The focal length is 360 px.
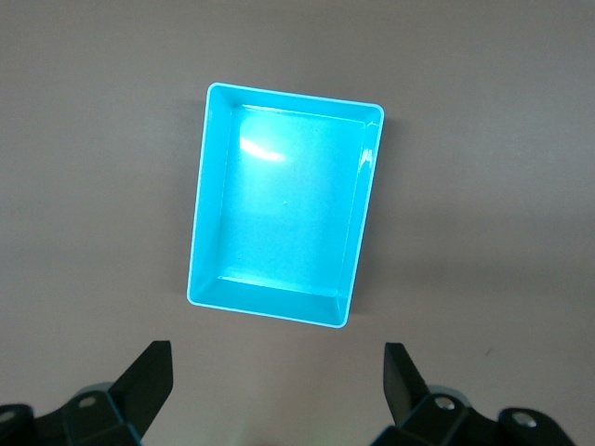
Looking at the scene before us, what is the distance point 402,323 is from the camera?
63.1 centimetres

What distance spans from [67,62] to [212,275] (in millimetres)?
422

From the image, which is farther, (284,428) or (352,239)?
(284,428)

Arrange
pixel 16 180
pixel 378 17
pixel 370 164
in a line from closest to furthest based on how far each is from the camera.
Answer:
1. pixel 370 164
2. pixel 378 17
3. pixel 16 180

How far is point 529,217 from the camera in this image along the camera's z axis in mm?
591

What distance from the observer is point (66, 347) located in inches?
26.26

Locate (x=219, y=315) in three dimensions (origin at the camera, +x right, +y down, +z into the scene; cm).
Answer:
(-14.4, 15.8, 64.3)

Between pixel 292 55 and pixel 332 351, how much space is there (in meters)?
0.506

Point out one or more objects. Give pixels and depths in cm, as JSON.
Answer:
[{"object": "blue container", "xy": [284, 205], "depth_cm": 60.6}]

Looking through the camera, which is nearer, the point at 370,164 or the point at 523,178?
the point at 370,164

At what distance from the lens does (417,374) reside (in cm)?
12.4

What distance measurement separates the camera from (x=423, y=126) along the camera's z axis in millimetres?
575

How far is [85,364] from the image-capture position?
2.201 ft

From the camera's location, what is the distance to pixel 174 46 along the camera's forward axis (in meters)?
0.573

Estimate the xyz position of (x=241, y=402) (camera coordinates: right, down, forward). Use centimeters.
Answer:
(-11.0, 32.8, 66.9)

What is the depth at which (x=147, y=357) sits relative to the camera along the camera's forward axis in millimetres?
134

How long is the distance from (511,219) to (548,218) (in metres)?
0.060

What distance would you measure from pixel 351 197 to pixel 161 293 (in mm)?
376
